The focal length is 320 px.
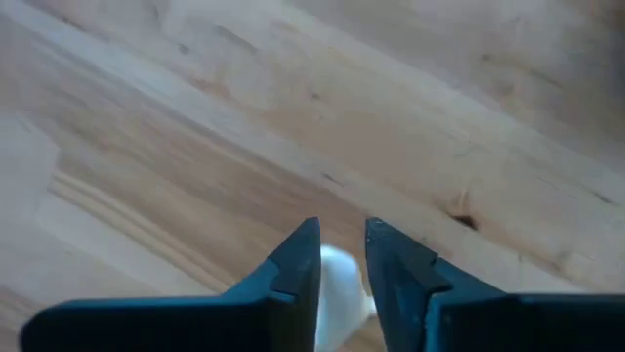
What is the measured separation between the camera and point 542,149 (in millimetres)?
121

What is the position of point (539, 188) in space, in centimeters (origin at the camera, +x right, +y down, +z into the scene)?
(8.7, 0.5, 12.3)

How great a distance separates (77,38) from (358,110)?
4.74 inches

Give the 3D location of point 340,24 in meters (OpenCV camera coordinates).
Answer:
(0.008, -0.058, 0.122)

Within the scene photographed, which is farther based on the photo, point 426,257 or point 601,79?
point 601,79

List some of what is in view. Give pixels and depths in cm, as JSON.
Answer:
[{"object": "whitish garlic bulb", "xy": [338, 282], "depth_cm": 12.9}]

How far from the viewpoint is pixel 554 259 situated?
0.125 m

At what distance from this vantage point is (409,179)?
0.126m

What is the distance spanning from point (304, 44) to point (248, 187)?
0.201 feet

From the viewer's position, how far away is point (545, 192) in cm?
12.3

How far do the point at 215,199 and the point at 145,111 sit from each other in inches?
1.84

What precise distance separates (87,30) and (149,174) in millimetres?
64

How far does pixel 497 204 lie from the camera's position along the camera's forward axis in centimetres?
12.5

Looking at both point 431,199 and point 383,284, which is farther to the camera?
point 431,199

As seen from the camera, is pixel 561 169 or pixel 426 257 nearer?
pixel 426 257

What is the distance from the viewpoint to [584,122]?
0.390 ft

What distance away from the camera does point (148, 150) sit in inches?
5.25

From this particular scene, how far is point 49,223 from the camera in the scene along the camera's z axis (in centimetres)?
14.1
